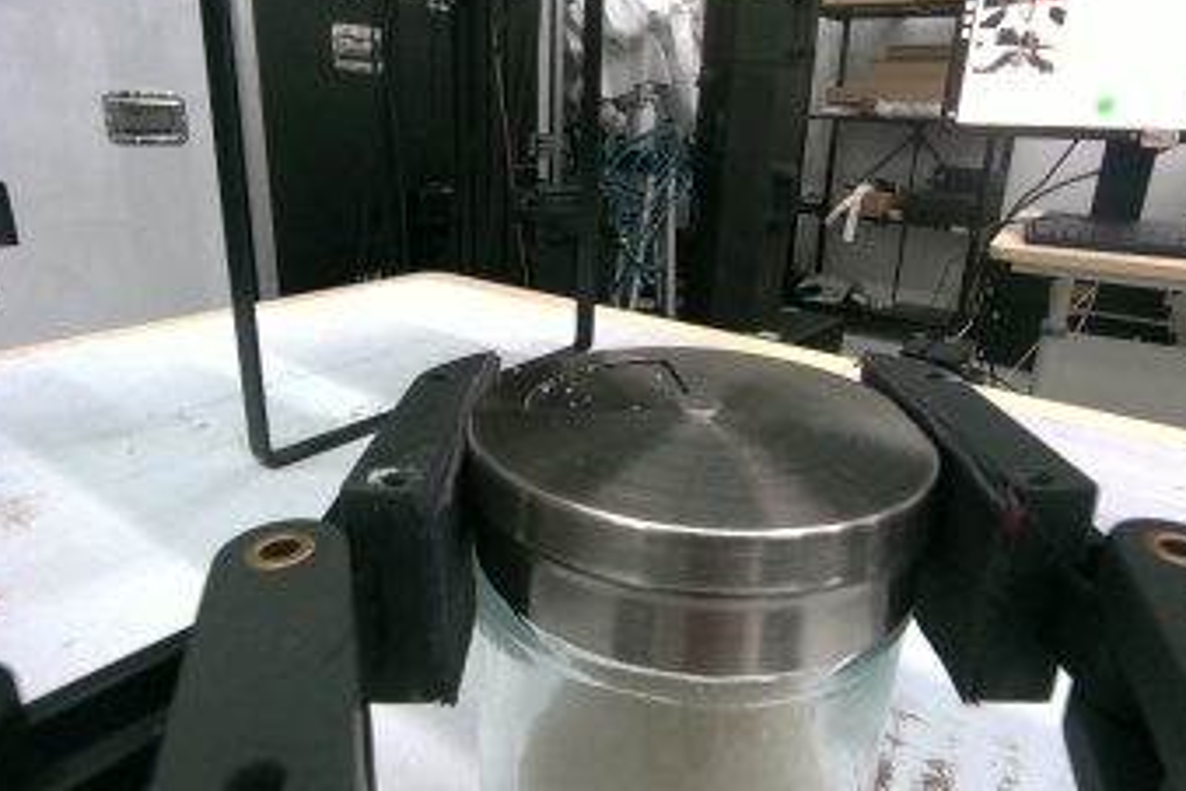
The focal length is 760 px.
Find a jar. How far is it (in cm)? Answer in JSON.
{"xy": [697, 481], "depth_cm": 7.3}
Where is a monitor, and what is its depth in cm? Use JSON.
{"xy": [1135, 47], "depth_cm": 119.3}
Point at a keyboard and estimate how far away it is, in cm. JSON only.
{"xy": [1152, 239], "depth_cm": 111.0}
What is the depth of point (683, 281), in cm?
256.4
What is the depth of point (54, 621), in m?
0.20
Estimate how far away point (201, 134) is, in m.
1.66
